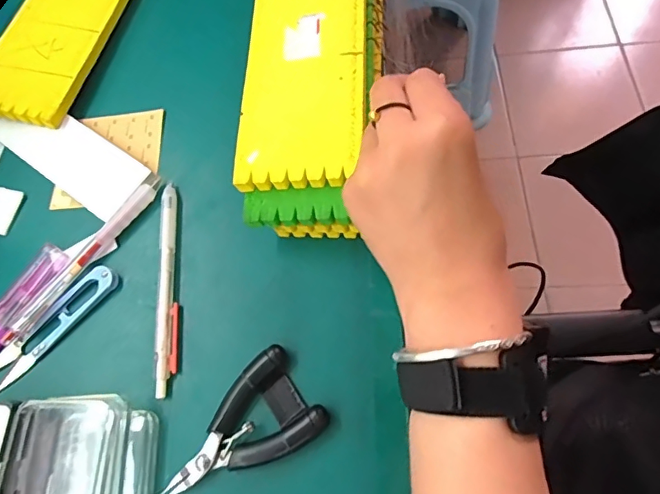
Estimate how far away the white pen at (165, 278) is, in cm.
32.4
